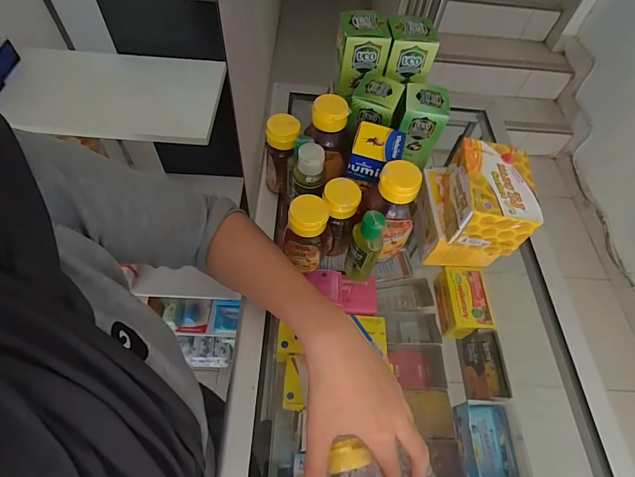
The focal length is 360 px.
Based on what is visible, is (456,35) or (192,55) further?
(456,35)

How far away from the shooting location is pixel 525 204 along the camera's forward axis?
0.35m

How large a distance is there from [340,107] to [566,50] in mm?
2148

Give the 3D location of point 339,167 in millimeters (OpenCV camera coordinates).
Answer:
(27, -87, 440)

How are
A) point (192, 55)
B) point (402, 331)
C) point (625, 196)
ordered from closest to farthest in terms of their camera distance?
point (192, 55) → point (402, 331) → point (625, 196)

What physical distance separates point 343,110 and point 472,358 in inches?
17.16

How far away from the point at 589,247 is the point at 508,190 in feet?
5.62

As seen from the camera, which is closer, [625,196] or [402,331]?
[402,331]

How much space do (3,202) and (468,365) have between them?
1.997ft

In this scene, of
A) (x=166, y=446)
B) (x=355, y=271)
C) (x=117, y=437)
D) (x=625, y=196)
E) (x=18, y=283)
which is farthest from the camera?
(x=625, y=196)

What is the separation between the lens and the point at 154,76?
0.53m

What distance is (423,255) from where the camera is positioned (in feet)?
1.44

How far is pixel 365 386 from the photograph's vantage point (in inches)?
11.08

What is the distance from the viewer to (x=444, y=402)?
72.4cm

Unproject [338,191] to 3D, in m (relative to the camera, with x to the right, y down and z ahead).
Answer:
(0.021, -0.048, 0.370)

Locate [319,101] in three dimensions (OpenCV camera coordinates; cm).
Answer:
(0.3, -15.2, 40.2)

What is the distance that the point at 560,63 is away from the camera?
6.120ft

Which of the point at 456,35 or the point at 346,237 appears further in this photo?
the point at 456,35

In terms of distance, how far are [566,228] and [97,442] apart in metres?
2.10

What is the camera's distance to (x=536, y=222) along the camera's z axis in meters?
0.34

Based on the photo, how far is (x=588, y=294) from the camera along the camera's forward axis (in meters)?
1.61

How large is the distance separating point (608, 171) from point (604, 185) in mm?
70

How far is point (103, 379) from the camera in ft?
0.72
